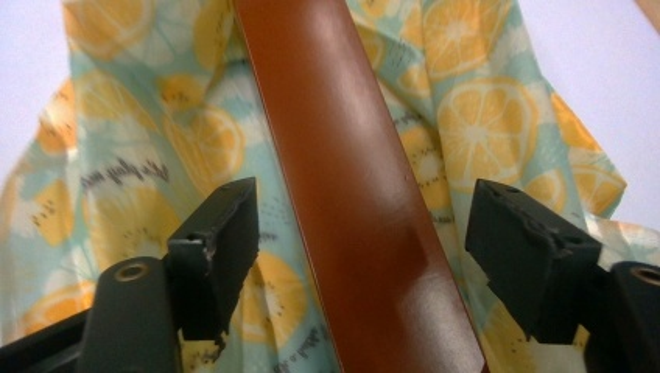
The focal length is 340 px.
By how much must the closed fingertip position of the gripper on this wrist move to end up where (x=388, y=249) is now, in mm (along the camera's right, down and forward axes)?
(12, 14, 7)

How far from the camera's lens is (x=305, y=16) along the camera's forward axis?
0.472 ft

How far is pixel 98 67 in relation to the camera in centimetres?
10.9

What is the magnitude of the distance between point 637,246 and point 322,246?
11.5 cm

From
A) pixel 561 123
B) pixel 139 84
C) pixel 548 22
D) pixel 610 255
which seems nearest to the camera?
pixel 610 255

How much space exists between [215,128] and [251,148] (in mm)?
22

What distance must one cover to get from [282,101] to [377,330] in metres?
0.090

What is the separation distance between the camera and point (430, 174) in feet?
0.606

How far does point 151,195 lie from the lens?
4.27 inches

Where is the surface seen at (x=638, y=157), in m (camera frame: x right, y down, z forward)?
(0.202, -0.019, 0.218)

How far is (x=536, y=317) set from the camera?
71 millimetres

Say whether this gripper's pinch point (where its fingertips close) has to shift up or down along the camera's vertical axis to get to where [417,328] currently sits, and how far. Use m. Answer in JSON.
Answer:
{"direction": "down", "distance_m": 0.039}

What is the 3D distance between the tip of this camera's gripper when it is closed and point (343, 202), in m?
0.011

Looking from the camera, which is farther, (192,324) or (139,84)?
(139,84)

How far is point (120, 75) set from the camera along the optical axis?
12.0 cm

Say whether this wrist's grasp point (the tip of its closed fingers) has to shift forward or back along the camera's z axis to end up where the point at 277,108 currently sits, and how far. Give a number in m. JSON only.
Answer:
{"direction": "forward", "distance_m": 0.018}

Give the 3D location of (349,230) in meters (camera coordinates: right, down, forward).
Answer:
(0.007, 0.016, 0.120)

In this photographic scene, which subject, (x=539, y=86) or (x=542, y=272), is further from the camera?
(x=539, y=86)

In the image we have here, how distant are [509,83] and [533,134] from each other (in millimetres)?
25

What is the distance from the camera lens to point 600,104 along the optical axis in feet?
0.745

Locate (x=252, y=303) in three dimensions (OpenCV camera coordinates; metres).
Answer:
(-0.036, 0.055, 0.159)

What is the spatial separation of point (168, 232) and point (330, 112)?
7.3 centimetres

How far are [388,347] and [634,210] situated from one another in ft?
0.652

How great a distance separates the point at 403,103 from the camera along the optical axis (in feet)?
0.632

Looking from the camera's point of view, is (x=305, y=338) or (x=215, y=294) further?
(x=305, y=338)

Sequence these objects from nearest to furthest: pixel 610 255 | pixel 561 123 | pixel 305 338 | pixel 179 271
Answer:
pixel 179 271
pixel 610 255
pixel 305 338
pixel 561 123

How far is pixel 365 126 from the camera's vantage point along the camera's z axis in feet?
0.433
